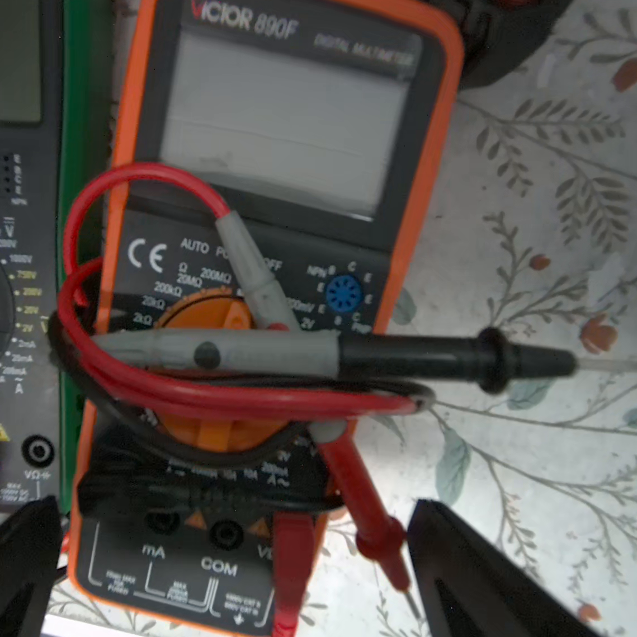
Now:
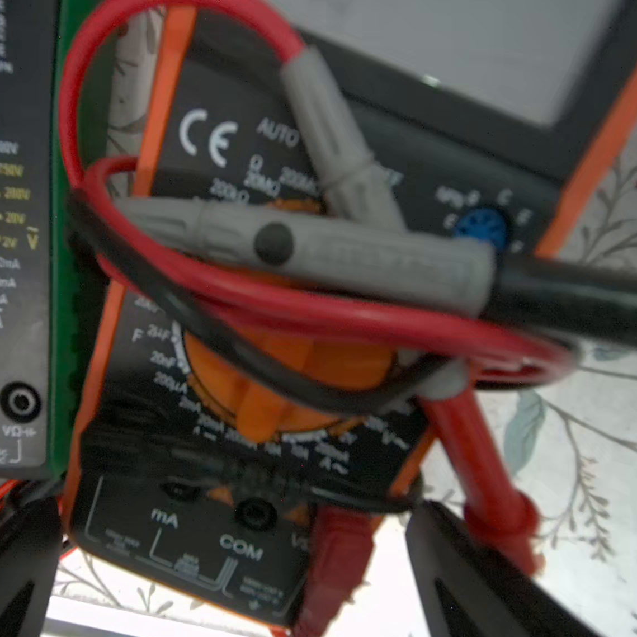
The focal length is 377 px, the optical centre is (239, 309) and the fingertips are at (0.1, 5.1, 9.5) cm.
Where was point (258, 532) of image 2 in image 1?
[231, 550]
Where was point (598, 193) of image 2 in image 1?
[498, 271]
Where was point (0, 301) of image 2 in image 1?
[21, 373]
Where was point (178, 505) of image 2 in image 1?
[163, 538]
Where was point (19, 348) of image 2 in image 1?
[36, 409]
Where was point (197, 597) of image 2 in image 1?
[187, 620]
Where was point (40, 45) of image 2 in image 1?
[46, 184]
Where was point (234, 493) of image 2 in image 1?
[204, 517]
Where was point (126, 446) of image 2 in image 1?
[114, 489]
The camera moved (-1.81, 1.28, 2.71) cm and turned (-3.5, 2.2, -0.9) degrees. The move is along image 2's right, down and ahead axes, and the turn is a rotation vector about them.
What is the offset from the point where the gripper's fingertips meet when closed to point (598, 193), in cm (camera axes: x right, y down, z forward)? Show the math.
In image 1: (498, 271)
Lens distortion: small
With the camera's turn undone = (498, 271) rotated by (3.5, -2.2, 0.9) degrees = (480, 253)
Parallax in x = 480 - 598 = -118 px
Pixels from centre = 480 - 239 = 241 px
Depth = (focal length * move right - pixels from centre * move ahead) / parallax = (377 * (-1.81) - 241 * 2.71) / (-118) = (-682.37 - 653.11) / (-118) = -1335.48 / (-118) = 11.3 cm
Right of the camera ~ 10.8 cm
Down from the camera ~ -3.3 cm
From the fingertips = (right, down, depth) - fingertips = (10.8, -3.3, 11.3) - (0.1, 5.1, 9.5) = (10.7, -8.4, 1.8) cm
Between the fingers? no
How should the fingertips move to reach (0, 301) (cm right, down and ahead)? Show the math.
In image 1: (21, 373)
Lens distortion: small, but non-square pixels can throw off triangulation
Depth ~ 9.5 cm
Right of the camera = (x - centre x) * depth / focal length = (0 - 239) * 9.5 / 377 = -6.0 cm
Down from the camera = (y - centre y) * depth / focal length = (301 - 309) * 9.5 / 377 = -0.2 cm
From the fingertips = (right, down, depth) - fingertips = (-6.0, -0.2, 9.5) - (0.1, 5.1, 9.5) = (-6.1, -5.3, 0.0) cm
Between the fingers? no
